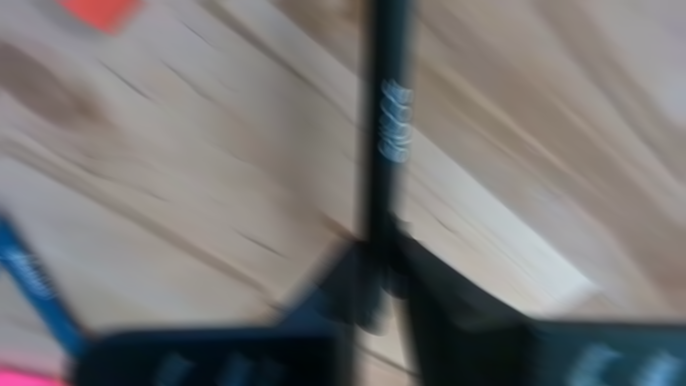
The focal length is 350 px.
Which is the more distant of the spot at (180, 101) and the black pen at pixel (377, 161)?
spot at (180, 101)

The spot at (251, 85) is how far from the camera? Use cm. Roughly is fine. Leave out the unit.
11

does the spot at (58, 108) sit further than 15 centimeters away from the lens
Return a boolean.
False

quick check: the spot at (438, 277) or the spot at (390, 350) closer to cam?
spot at (438, 277)

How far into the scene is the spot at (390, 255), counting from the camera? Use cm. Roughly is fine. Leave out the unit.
10

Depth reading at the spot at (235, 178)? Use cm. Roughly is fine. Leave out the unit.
12

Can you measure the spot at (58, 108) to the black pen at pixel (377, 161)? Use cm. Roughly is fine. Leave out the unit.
11

